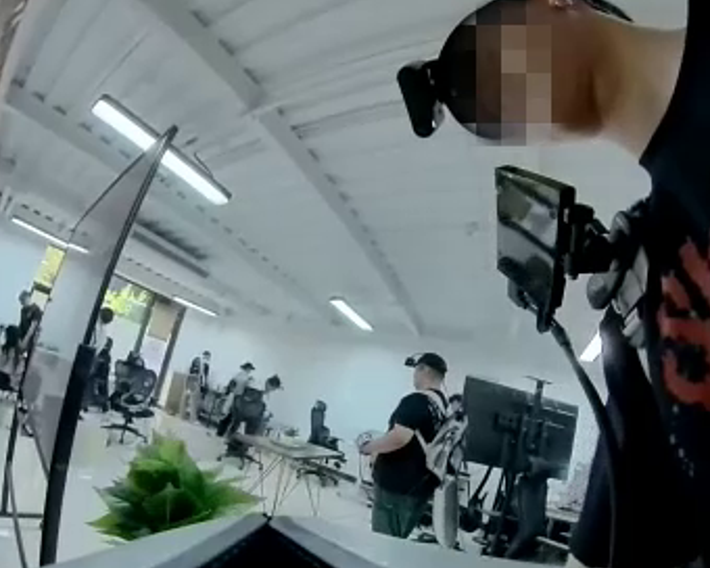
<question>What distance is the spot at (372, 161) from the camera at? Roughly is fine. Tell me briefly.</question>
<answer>237 cm, roughly.</answer>
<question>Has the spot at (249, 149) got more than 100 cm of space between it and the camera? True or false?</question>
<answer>True.</answer>
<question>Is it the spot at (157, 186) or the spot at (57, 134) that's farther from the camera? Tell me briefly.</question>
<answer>It would be the spot at (157, 186).</answer>
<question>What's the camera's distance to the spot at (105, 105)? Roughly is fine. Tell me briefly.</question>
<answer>Close to 149 cm.</answer>
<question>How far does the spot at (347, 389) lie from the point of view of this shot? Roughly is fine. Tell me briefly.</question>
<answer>423 cm.</answer>
